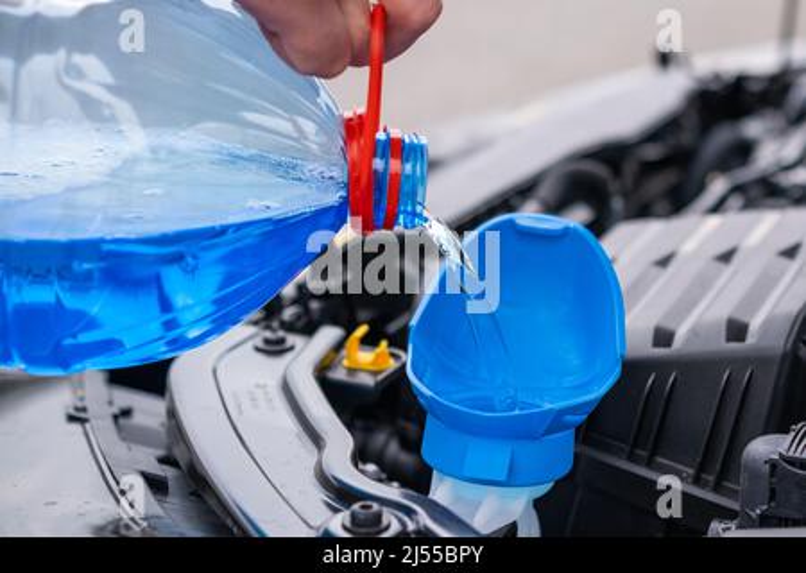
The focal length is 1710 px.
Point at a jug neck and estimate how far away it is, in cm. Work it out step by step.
Location: (385, 178)
Edge pixels: (362, 113), (396, 226)
Apparent span = √((396 − 362)² + (226 − 113)²) = 118 px
Physical span ≈ 4.5 cm
Depth = focal length × physical span / apparent span = 1710 × 4.5 / 118 = 65.2 cm
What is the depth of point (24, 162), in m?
0.716
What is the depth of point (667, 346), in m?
0.741
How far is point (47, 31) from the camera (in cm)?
72.0
